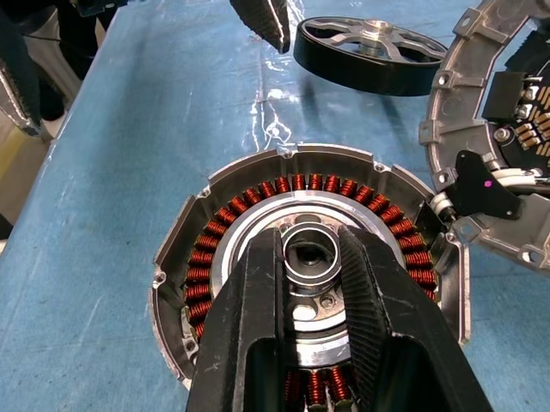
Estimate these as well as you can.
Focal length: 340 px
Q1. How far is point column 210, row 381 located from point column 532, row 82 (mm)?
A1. 111 mm.

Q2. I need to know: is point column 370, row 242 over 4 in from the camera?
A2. No.

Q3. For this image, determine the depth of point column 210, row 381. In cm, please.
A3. 5.4 cm.

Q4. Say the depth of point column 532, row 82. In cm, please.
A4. 9.4 cm.

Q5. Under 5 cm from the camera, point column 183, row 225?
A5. No.

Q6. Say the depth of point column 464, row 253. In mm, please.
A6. 95 mm.

